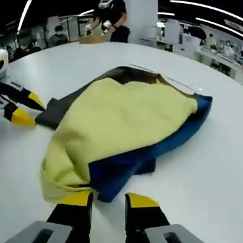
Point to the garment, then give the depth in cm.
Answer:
(124, 127), 16.3 cm

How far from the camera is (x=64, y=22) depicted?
392.3cm

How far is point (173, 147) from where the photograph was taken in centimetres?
16.8

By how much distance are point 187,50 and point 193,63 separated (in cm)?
159.6

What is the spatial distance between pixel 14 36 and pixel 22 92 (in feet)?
19.034

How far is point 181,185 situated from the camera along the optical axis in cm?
13.7

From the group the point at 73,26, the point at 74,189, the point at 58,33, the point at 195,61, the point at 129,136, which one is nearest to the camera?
the point at 74,189

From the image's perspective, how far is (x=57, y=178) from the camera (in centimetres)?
12.4

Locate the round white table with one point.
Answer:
[236,176]

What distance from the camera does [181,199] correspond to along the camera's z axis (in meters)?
0.123

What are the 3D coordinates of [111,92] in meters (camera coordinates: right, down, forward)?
(-0.016, -0.048, 0.211)

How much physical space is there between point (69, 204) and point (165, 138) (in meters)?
0.136

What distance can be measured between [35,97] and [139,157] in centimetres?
23.2

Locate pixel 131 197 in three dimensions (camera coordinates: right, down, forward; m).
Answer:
(0.009, 0.060, 0.092)

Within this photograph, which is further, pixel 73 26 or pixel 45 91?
pixel 73 26

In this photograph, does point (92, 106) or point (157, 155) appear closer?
point (157, 155)

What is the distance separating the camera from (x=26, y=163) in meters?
0.148

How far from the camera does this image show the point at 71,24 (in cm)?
411.3

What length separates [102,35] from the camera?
1190 mm
